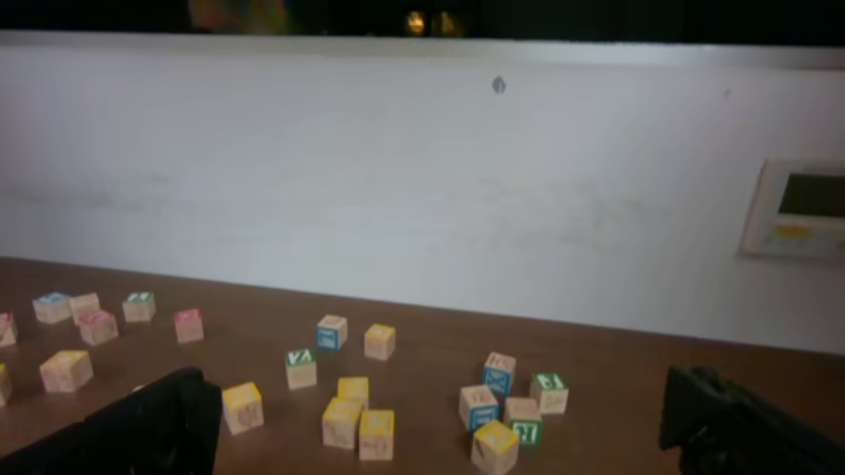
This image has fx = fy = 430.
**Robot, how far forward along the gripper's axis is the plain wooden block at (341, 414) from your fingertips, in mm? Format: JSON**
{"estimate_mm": 221}

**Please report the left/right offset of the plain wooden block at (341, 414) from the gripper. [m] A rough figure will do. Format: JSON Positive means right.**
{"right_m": -0.07}

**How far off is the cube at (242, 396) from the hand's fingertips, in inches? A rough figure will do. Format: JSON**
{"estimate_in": 15}

